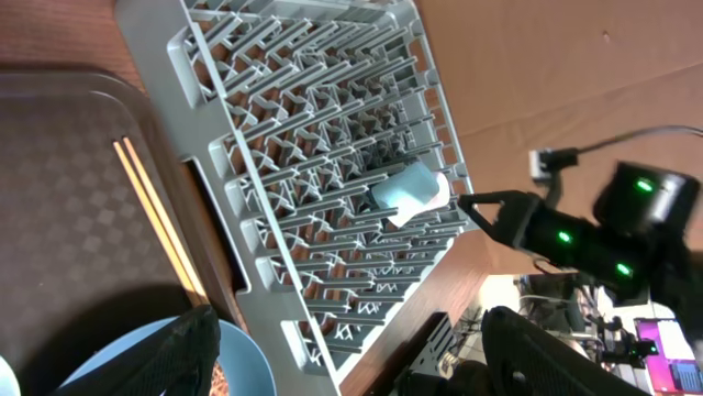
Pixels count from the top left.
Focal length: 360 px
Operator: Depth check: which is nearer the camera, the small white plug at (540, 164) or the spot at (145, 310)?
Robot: the spot at (145, 310)
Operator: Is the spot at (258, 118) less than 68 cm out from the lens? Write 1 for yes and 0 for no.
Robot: 1
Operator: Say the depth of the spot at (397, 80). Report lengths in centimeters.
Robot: 69.6 cm
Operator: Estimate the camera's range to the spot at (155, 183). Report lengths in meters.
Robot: 0.340 m
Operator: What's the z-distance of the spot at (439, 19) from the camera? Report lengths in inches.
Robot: 35.5 in
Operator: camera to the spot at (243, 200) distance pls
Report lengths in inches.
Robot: 13.5 in
